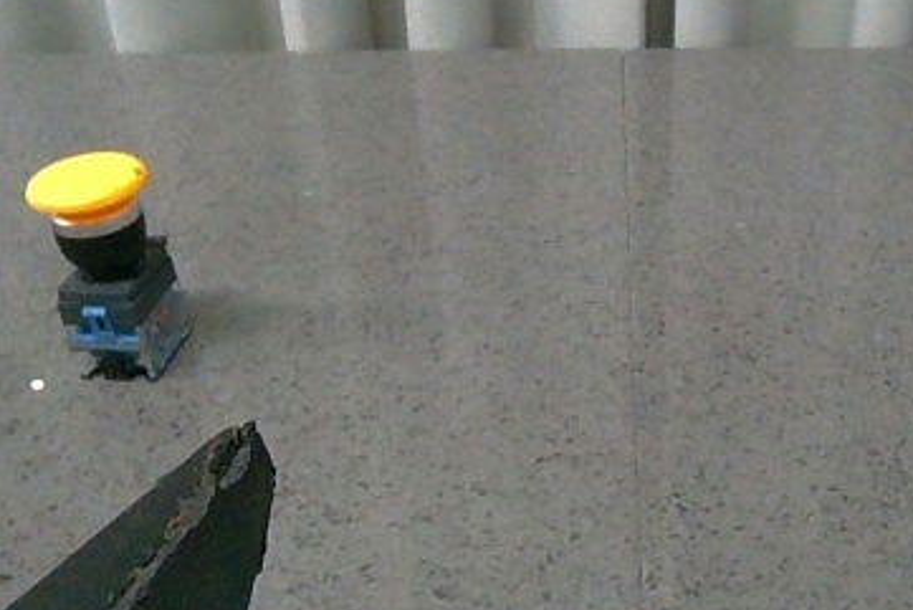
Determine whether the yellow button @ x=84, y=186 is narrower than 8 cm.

Yep

